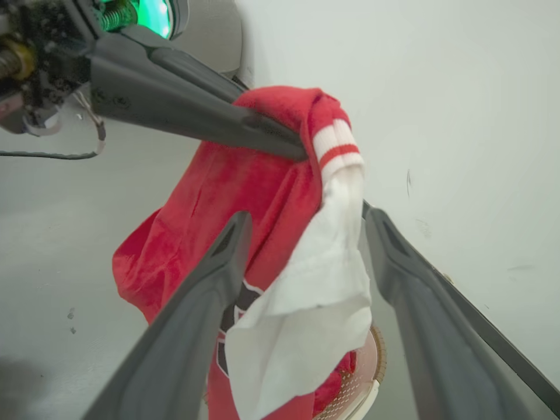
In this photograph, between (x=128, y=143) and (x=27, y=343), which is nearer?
(x=27, y=343)

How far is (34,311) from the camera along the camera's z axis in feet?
1.585

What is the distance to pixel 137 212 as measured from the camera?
677mm

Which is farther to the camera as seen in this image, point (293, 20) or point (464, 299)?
point (293, 20)

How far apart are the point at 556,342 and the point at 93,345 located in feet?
2.495

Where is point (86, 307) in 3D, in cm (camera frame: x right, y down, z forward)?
(-33.7, 17.0, 50.3)

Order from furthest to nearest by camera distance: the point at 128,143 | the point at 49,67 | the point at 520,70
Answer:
the point at 128,143 > the point at 520,70 > the point at 49,67

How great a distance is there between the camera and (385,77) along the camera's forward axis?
0.574m

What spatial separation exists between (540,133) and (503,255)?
21.0cm

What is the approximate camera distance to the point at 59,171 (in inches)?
28.30

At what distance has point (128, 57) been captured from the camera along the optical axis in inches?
4.18

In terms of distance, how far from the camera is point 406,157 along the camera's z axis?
22.98 inches

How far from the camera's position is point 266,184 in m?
0.126

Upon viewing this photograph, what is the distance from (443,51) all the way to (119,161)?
797 mm

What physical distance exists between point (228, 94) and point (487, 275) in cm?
58.7

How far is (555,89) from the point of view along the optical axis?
1.162 feet

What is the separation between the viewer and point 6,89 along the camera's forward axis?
0.109 metres

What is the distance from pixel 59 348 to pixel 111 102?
1.693 feet

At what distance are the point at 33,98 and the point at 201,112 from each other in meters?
0.073

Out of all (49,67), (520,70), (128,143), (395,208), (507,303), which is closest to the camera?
(49,67)

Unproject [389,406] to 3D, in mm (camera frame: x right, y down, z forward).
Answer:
(187, 336, 471)

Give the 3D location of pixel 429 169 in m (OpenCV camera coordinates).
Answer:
(0.298, -0.080, 0.550)
